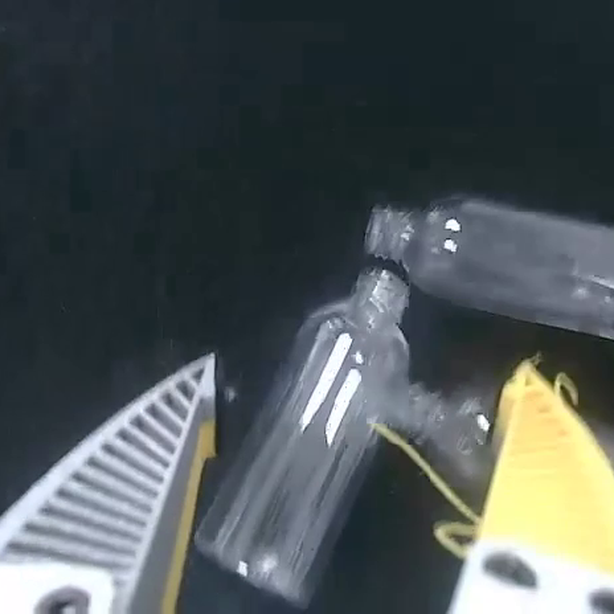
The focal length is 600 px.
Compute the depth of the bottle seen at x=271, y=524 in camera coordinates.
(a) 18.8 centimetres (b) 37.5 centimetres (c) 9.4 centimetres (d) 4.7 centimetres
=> a
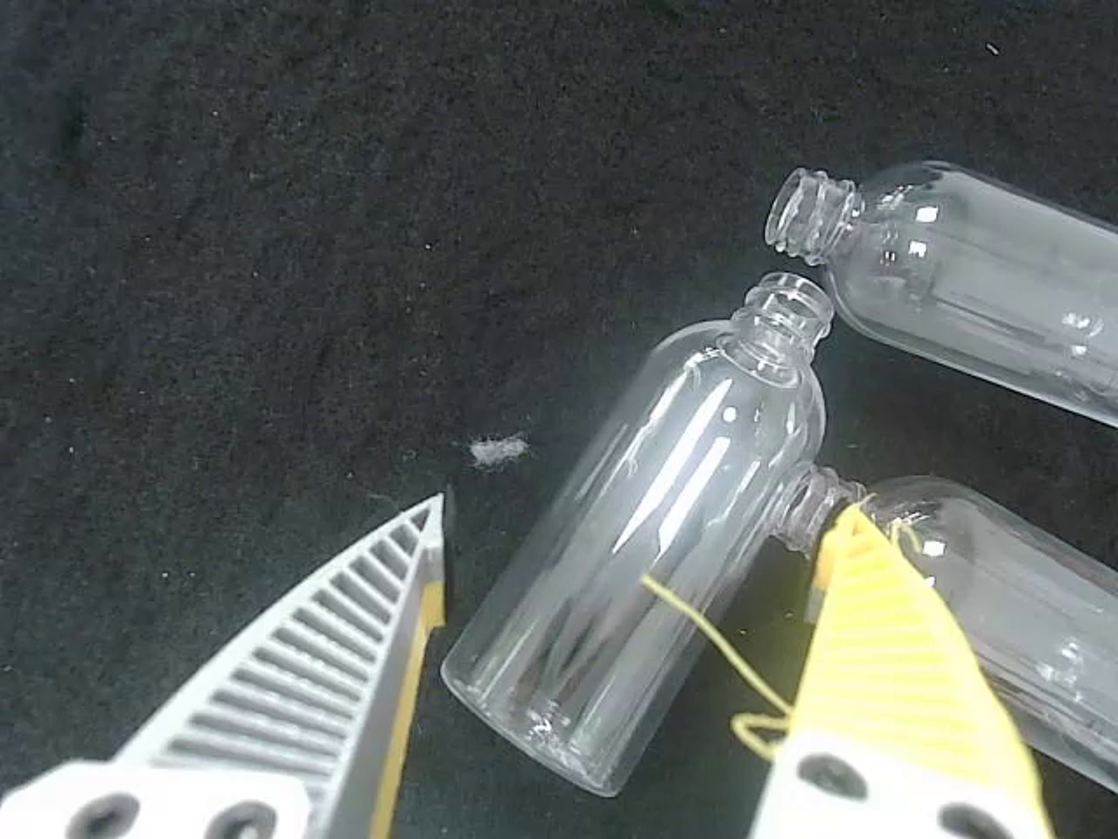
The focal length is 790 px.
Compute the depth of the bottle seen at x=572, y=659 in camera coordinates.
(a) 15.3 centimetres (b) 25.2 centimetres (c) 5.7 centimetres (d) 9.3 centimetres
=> a
